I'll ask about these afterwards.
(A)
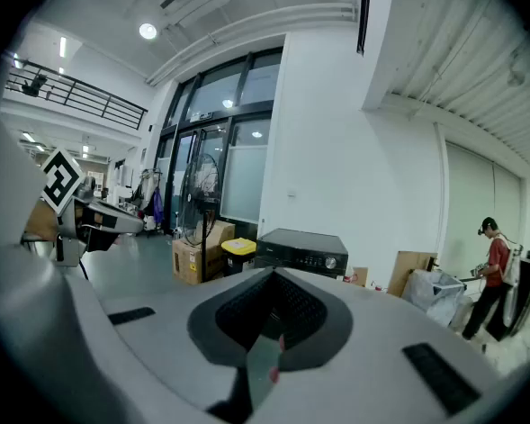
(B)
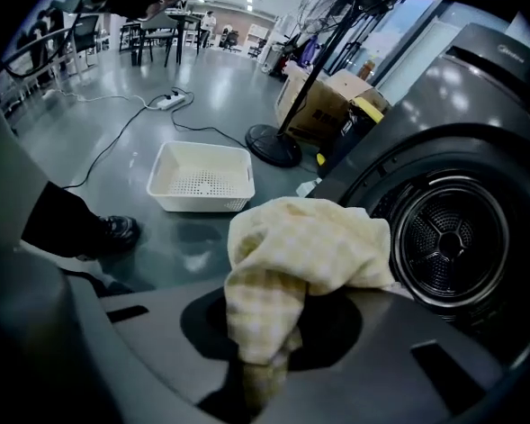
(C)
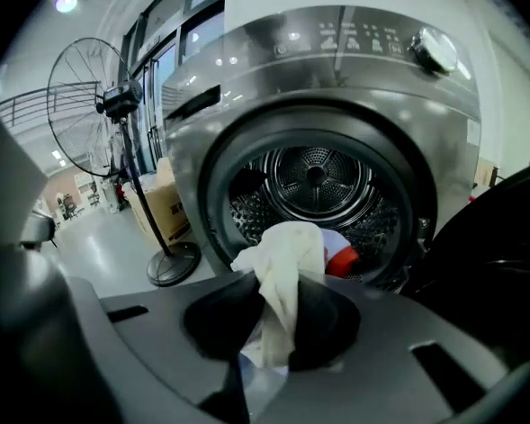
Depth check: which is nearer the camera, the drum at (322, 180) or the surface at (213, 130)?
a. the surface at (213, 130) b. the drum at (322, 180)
a
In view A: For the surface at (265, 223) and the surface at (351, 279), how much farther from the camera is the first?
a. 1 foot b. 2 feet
b
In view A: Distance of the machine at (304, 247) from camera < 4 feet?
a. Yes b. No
a
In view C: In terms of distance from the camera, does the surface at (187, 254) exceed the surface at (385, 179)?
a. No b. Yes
b
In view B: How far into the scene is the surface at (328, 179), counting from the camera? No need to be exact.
1 foot
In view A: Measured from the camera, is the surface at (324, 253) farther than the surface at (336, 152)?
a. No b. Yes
a
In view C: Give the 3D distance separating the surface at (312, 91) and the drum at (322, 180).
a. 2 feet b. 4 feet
a
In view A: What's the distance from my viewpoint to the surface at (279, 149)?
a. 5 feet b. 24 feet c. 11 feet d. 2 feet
a
